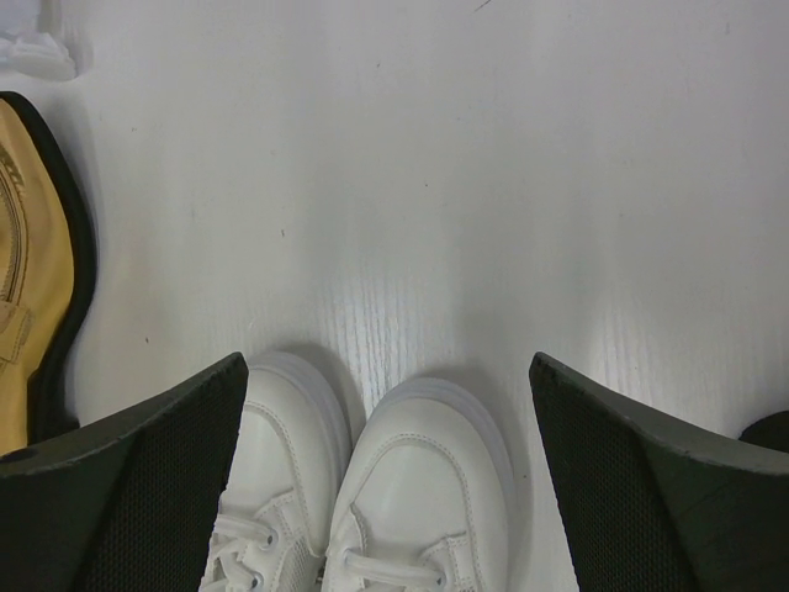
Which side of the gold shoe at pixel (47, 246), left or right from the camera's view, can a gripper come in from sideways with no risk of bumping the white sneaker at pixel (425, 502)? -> left
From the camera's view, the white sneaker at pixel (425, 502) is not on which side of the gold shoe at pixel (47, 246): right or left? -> left
